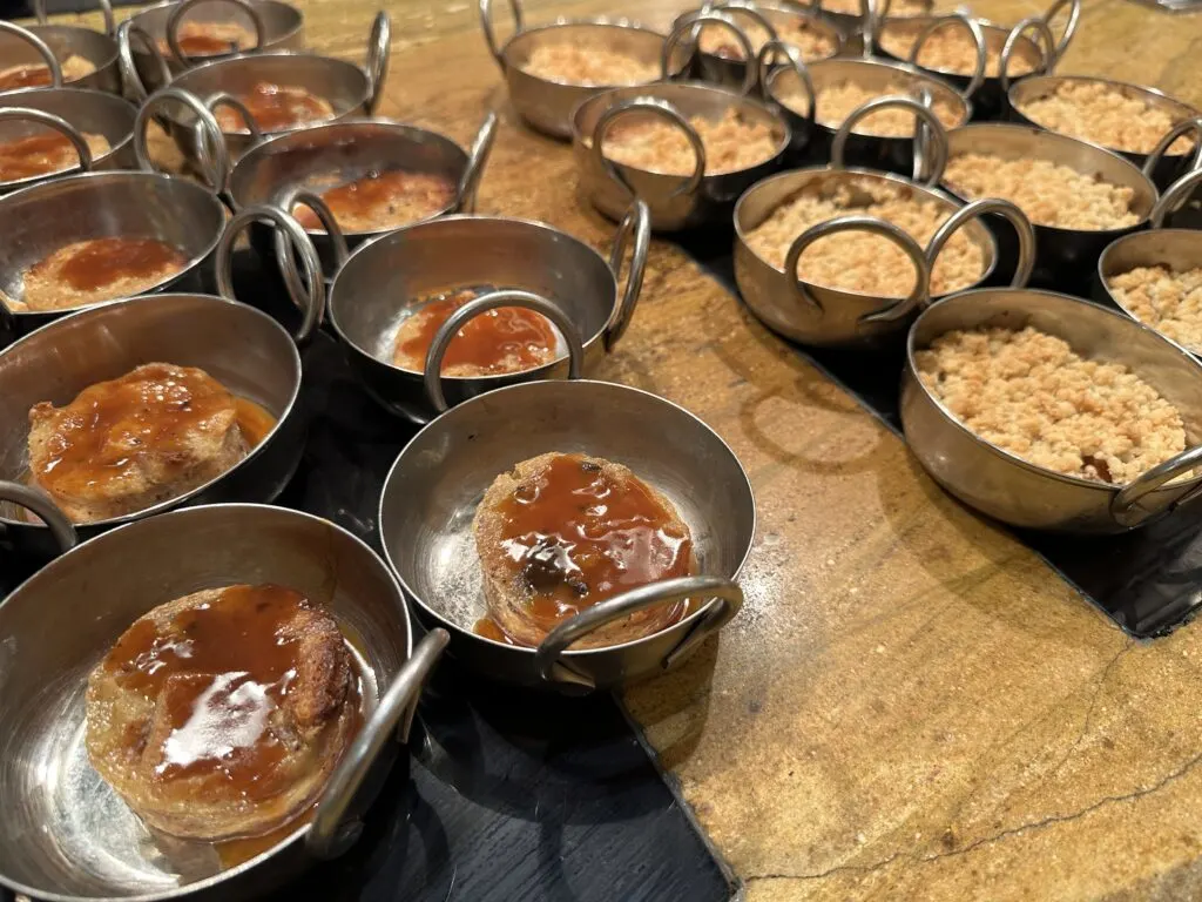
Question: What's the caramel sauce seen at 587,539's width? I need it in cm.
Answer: about 6.3 cm

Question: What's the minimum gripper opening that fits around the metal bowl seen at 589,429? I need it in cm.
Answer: about 13.8 cm

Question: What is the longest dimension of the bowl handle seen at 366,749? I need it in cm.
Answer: about 6.3 cm

